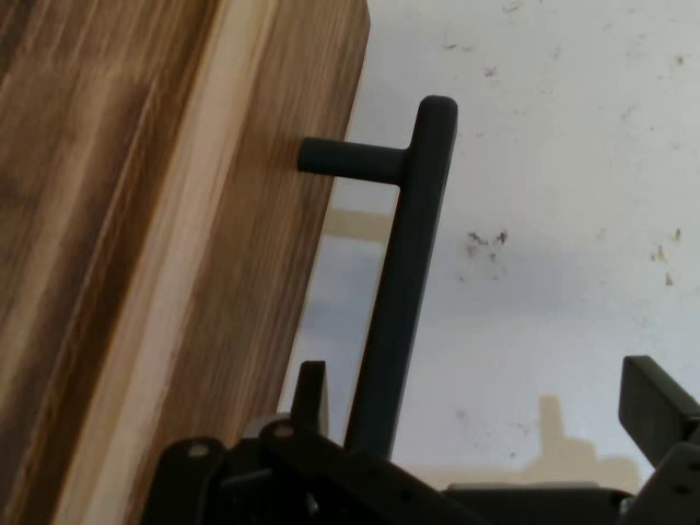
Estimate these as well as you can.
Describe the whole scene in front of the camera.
A robot gripper with dark fingers is positioned around a black bar handle fixed to a piece of brown wood with visible grain. Behind it is a pale, whitish surface with scattered dark marks and some shadows.
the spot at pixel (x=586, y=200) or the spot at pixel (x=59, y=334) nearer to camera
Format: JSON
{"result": "spot at pixel (x=59, y=334)"}
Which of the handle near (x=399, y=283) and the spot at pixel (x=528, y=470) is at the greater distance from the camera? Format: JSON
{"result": "spot at pixel (x=528, y=470)"}
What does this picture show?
It shows a dark gripper reaching around a black bar handle attached to a wooden front, above a pale marked surface.
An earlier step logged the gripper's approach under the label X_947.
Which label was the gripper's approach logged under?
The approach was logged under the label X_947.
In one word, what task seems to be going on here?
Opening
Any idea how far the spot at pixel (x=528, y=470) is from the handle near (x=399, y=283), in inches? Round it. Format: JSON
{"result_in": 4}
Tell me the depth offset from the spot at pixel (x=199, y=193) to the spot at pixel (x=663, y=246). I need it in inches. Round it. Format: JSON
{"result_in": 4}
